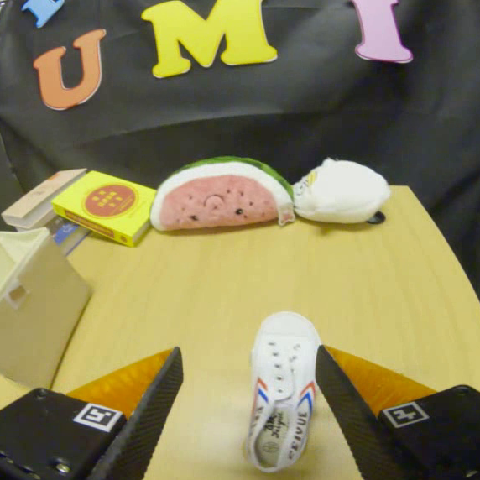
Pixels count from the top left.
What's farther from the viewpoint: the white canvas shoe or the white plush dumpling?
The white plush dumpling.

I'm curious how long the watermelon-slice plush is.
I make the watermelon-slice plush about 26.6 cm.

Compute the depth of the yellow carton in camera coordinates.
Estimated at 55.5 cm.

